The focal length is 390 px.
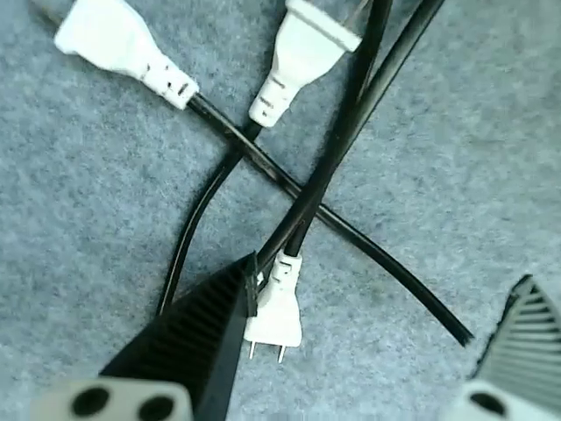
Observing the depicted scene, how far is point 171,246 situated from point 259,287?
37 millimetres

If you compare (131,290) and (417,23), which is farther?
(131,290)

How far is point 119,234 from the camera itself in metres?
0.149

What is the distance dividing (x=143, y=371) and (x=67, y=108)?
3.63 inches

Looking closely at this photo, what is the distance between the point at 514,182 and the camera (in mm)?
138

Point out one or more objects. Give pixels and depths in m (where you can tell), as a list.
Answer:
- black cord [351,105]
- small white two-prong plug [273,309]: 0.150 m

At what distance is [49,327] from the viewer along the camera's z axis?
16.9 centimetres

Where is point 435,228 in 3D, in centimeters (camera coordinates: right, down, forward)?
(5.7, 0.6, 14.6)

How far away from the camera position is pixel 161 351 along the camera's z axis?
0.088 metres

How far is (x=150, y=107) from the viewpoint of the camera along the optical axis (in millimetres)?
129

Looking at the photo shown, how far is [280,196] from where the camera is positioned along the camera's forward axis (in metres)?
0.142

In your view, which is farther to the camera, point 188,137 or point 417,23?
point 188,137

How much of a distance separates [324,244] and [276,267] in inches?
0.80

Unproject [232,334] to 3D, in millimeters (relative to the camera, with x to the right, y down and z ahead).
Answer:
(-13, 33, 105)

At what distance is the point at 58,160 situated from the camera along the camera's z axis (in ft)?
0.449

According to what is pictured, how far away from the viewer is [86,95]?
12.8cm

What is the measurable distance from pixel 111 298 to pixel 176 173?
6.3cm

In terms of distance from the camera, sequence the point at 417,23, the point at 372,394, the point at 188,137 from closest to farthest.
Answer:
1. the point at 417,23
2. the point at 188,137
3. the point at 372,394
